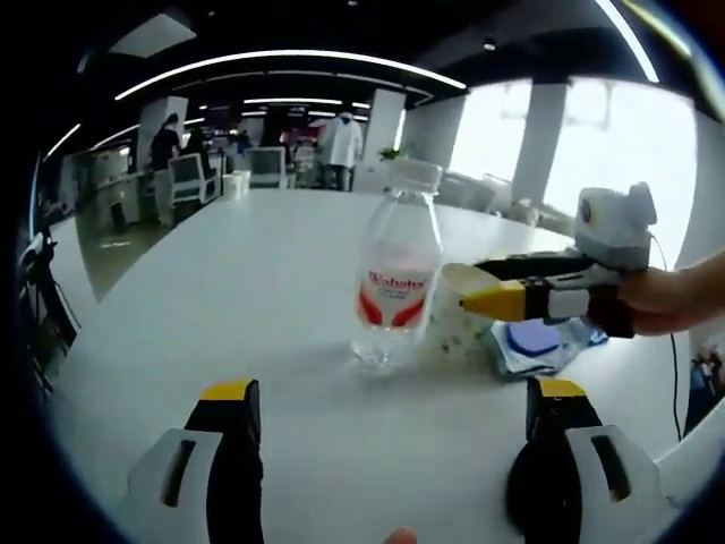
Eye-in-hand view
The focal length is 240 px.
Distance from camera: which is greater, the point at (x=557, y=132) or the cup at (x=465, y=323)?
The point at (x=557, y=132).
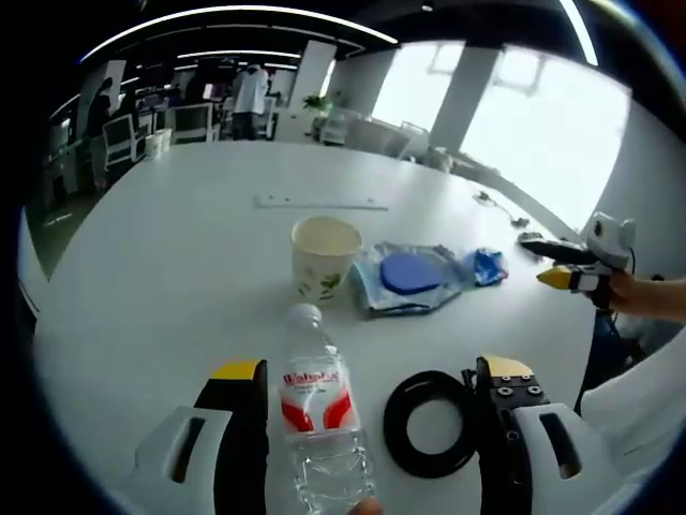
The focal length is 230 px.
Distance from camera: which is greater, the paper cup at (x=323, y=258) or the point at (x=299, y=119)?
The point at (x=299, y=119).
